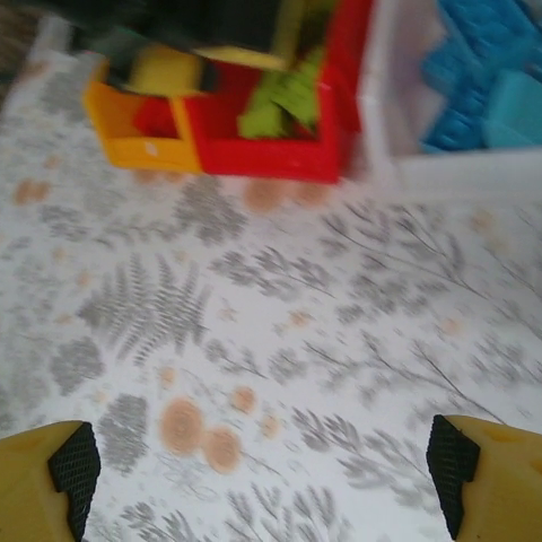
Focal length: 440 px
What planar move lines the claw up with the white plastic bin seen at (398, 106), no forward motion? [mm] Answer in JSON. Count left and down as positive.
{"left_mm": -84, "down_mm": -50}

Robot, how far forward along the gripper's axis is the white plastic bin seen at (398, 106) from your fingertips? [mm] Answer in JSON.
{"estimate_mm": 207}

